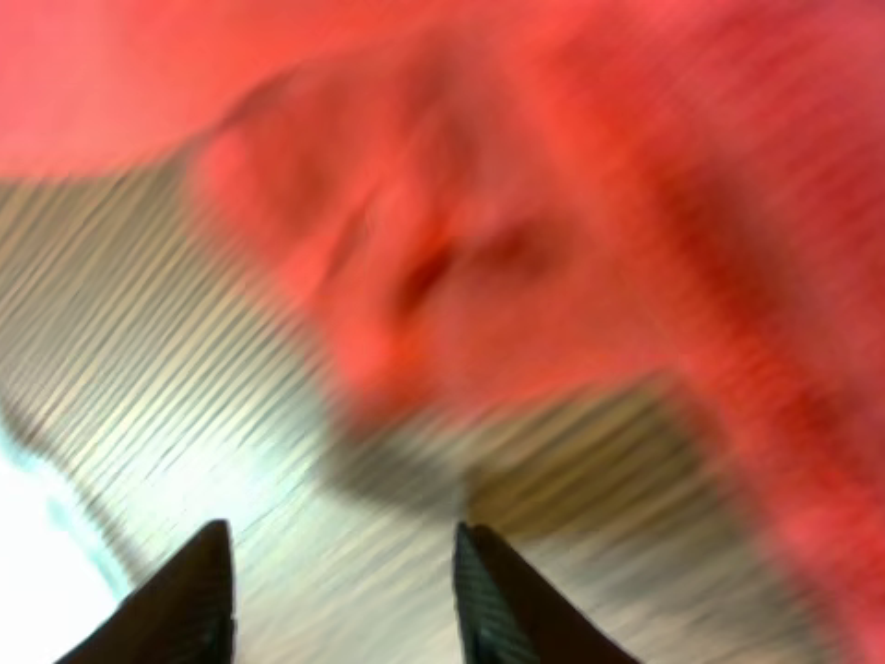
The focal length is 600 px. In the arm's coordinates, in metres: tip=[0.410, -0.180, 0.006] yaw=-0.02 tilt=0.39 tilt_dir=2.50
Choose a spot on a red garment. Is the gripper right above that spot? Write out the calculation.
Red garment: pixel (544, 275)
Where the gripper would land: (383, 506)
Error right in the image ≈ 0.025 m
Error up in the image ≈ 0.044 m
Image right, in the arm's axes = (cos(yaw), sin(yaw)) = (cos(-0.02), sin(-0.02)) = (1.000, -0.020)
Image up, in the arm's axes = (-sin(yaw), cos(yaw)) = (0.020, 1.000)
Move = error right × image right + error up × image up = 0.025 × (1.000, -0.020) + 0.044 × (0.020, 1.000) = (0.026, 0.043) m
Goal = tip + move = (0.410, -0.180) + (0.026, 0.043) = (0.436, -0.137) m
Distance to move = √(0.026² + 0.043²) = 0.050 m
Lined up (within 0.02 m)? 0.050 ≥ 0.02, so no
